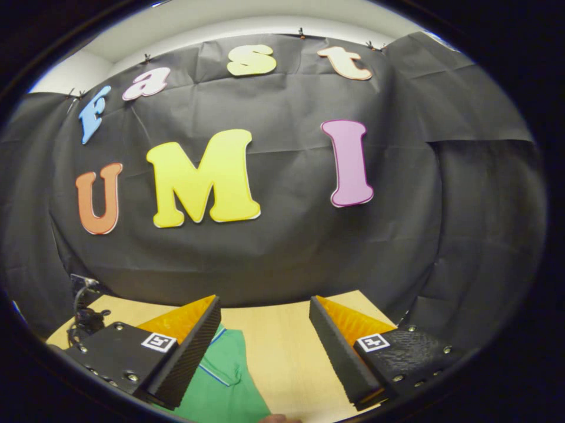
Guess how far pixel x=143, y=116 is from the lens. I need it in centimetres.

48.3 cm.

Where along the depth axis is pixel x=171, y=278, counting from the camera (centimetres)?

51.5 cm.

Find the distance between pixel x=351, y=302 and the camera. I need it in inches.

21.1 in.

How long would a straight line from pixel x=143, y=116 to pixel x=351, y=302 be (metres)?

1.074 m.

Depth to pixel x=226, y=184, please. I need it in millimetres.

531 mm.

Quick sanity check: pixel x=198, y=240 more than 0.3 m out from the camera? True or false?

True.

